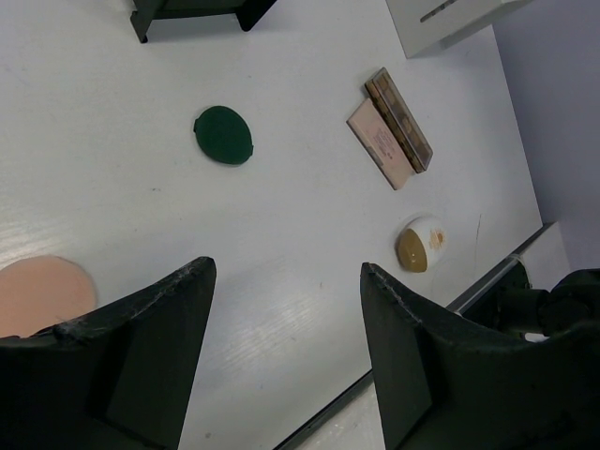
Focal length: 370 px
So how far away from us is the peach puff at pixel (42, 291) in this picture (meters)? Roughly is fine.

0.23 m or so.

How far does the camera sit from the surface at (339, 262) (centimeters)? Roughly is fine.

It's 38 cm away.

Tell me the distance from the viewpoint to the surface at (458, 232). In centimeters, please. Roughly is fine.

The depth is 52 cm.

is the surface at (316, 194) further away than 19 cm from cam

yes

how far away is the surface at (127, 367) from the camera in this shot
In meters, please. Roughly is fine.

Its depth is about 0.08 m.

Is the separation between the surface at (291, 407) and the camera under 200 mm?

no

